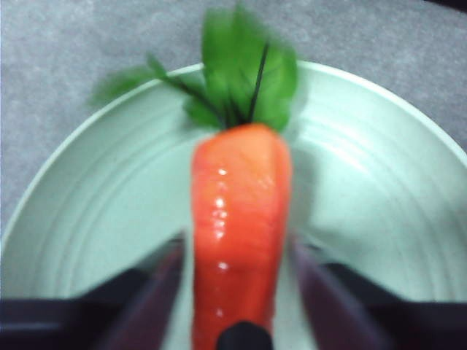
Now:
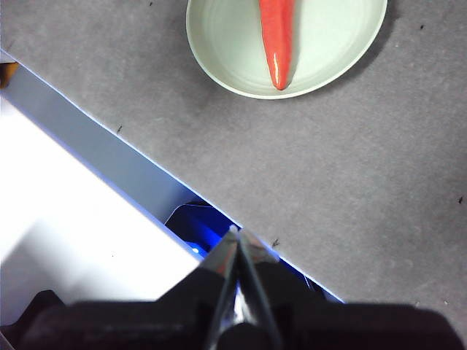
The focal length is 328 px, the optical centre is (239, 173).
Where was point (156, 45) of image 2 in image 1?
out of view
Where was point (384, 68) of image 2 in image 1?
out of view
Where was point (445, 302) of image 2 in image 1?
out of view
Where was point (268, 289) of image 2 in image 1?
on the gripper
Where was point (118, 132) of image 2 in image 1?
out of view
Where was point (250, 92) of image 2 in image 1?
out of view
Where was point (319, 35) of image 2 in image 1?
out of view
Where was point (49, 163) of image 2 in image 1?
out of view
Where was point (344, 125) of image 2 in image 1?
out of view
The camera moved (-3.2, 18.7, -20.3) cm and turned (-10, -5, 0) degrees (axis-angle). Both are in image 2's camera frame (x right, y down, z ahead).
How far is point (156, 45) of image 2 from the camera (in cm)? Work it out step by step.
Same point in image 1: out of view, so can't triangulate
Depth by eye ~ 38.5 cm
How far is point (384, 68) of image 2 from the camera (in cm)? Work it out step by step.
Same point in image 1: out of view, so can't triangulate
Depth by eye ~ 31.5 cm
